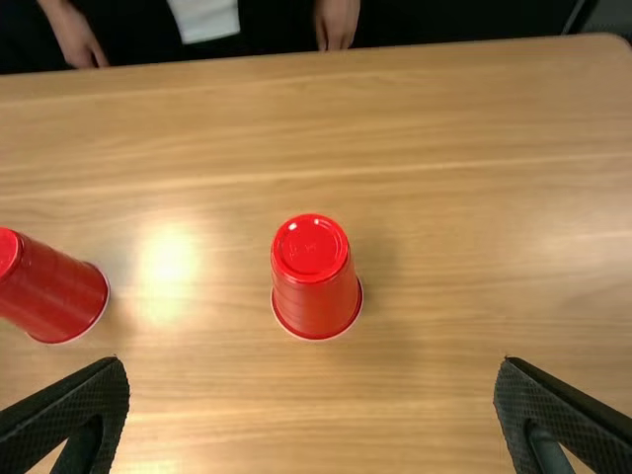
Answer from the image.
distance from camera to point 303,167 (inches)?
I'd say 19.2 in.
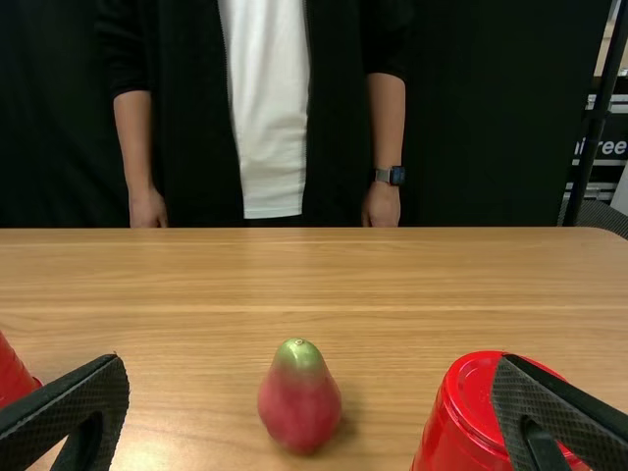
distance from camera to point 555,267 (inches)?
I'd say 20.0 in.
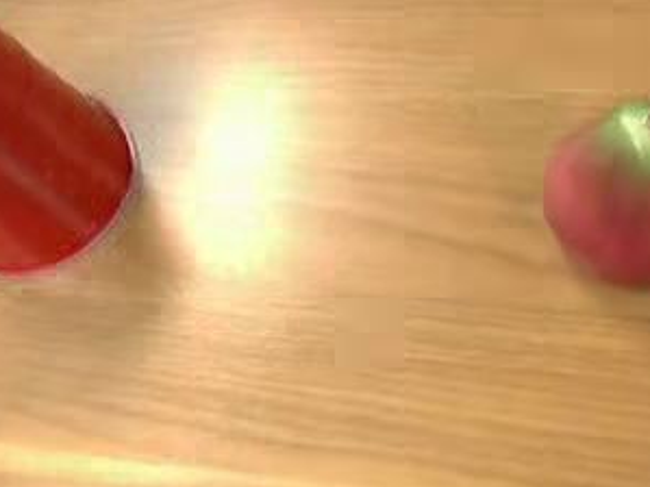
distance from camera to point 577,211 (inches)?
I'd say 11.6 in.
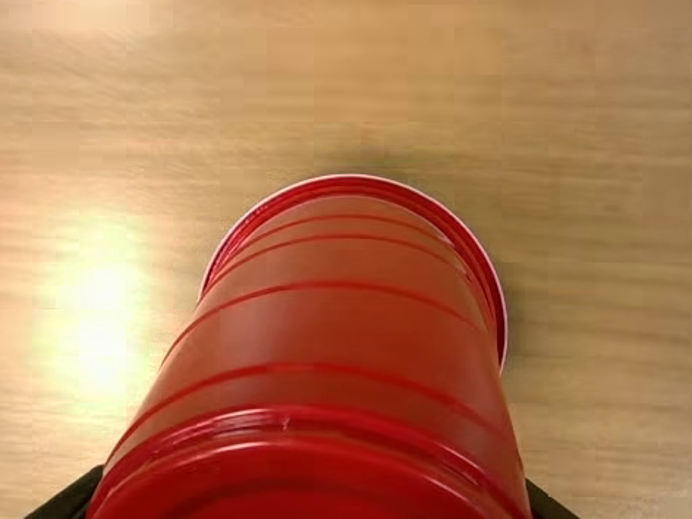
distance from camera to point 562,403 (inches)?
I'd say 8.0 in.
